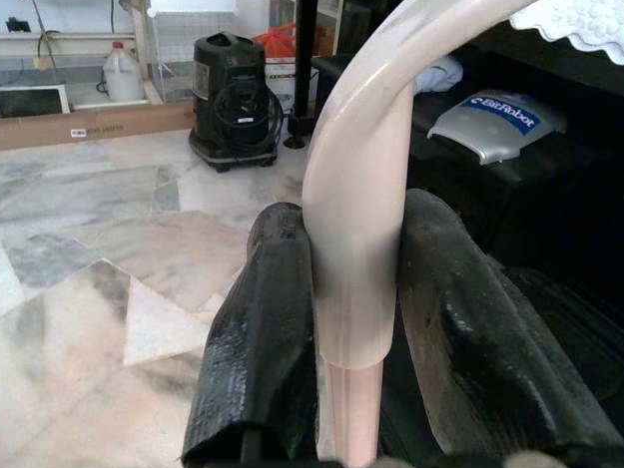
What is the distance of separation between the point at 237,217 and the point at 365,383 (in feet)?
3.891

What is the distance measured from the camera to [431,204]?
87 millimetres

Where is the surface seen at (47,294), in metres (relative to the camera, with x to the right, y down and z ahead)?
(-0.637, 0.146, 0.979)

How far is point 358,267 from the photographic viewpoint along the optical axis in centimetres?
8.6

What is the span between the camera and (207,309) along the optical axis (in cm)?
98.7

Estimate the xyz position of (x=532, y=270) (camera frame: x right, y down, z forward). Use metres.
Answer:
(0.476, 0.079, 0.868)

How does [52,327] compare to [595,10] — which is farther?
[52,327]

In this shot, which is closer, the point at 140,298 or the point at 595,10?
the point at 595,10

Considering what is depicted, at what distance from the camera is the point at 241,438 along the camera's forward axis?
8.0cm

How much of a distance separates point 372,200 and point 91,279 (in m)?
1.113

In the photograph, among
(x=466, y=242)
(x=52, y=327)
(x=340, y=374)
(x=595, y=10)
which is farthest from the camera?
(x=52, y=327)

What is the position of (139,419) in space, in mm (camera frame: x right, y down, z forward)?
(-332, 357, 786)

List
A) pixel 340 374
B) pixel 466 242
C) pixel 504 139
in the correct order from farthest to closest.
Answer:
pixel 504 139 > pixel 340 374 > pixel 466 242

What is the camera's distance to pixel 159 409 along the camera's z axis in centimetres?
80.2

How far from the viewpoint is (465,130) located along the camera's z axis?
76.3 cm

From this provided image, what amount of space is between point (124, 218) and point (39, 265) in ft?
0.848

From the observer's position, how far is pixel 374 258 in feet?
0.277

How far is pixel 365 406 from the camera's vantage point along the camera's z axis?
126mm

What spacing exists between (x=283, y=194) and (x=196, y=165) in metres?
0.356

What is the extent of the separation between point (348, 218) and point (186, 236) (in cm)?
116.3

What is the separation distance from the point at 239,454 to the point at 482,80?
1020 millimetres

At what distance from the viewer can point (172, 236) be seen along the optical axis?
117.5 cm

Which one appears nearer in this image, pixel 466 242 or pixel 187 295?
pixel 466 242
